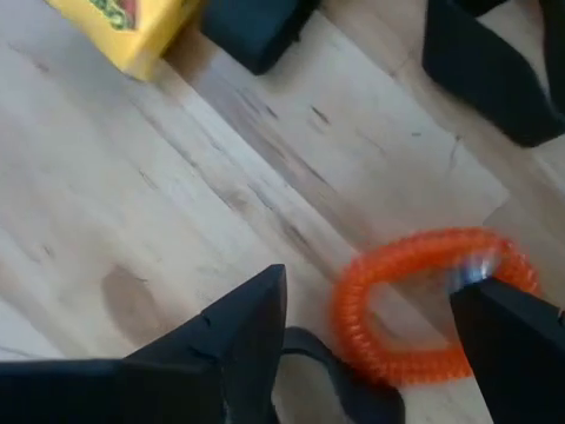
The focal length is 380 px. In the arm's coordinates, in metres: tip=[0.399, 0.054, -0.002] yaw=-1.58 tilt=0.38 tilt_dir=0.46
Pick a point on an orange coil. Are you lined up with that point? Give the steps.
Orange coil: pixel (434, 249)
Where the gripper would land: (377, 276)
Offset right in the image ~ 0.016 m
Offset up in the image ~ 0.008 m
Image right, in the arm's axes = (cos(yaw), sin(yaw)) = (cos(-1.58), sin(-1.58)) = (-0.009, -1.000)
Image up, in the arm's axes = (-sin(yaw), cos(yaw)) = (1.000, -0.009)
Move = offset right * image right + offset up * image up = 0.016 * (-0.009, -1.000) + 0.008 * (1.000, -0.009) = (0.008, -0.016) m
New position = tip + move = (0.399, 0.054) + (0.008, -0.016) = (0.407, 0.038) m
Length of the move = sqrt(0.008**2 + (-0.016)**2) = 0.018 m
Lined up (within 0.02 m)? 0.018 < 0.02, so yes
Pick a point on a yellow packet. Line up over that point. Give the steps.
Yellow packet: pixel (132, 27)
Where the gripper would land: (377, 276)
Offset right in the image ~ -0.065 m
Offset up in the image ~ 0.068 m
Image right, in the arm's axes = (cos(yaw), sin(yaw)) = (cos(-1.58), sin(-1.58)) = (-0.009, -1.000)
Image up, in the arm's axes = (-sin(yaw), cos(yaw)) = (1.000, -0.009)
Move = offset right * image right + offset up * image up = -0.065 * (-0.009, -1.000) + 0.068 * (1.000, -0.009) = (0.069, 0.064) m
New position = tip + move = (0.399, 0.054) + (0.069, 0.064) = (0.468, 0.118) m
Length of the move = sqrt(0.069**2 + 0.064**2) = 0.094 m
Already lined up (within 0.02 m)? 0.094 >= 0.02, so no
